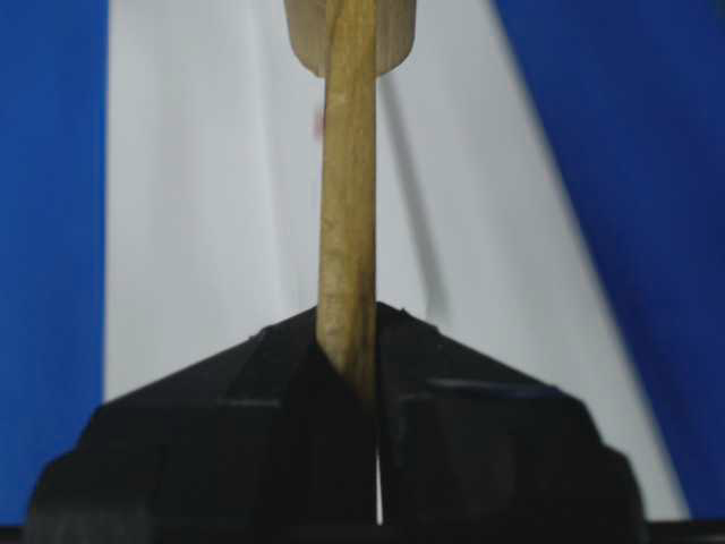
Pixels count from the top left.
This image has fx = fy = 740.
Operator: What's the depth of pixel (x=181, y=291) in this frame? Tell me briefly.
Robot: The depth of pixel (x=181, y=291) is 32.8 cm.
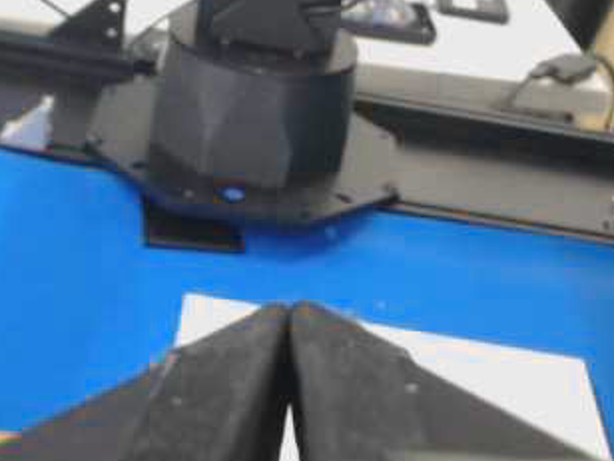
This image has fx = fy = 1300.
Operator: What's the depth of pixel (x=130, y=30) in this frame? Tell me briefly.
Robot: The depth of pixel (x=130, y=30) is 103.2 cm.
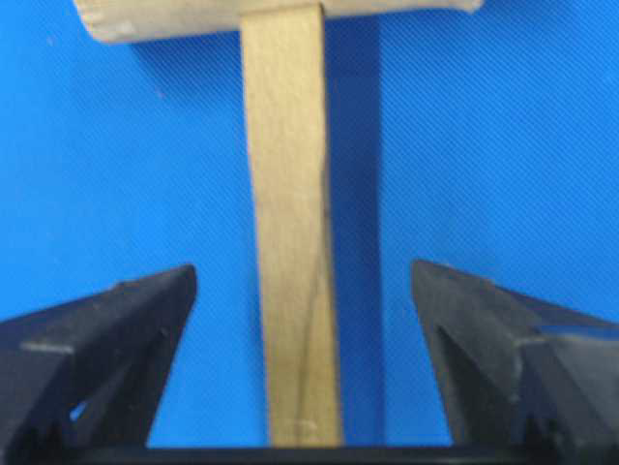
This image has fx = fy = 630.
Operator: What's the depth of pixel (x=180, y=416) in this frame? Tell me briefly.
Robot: The depth of pixel (x=180, y=416) is 17.6 cm.
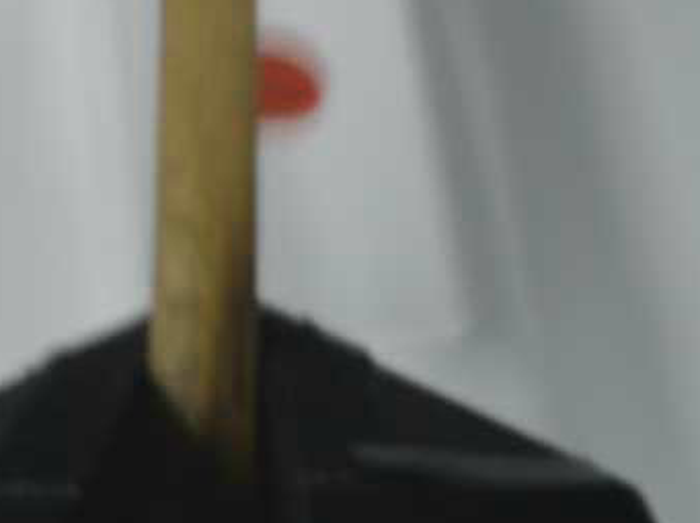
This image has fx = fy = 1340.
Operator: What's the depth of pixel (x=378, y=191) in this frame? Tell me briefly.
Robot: The depth of pixel (x=378, y=191) is 25.2 cm.
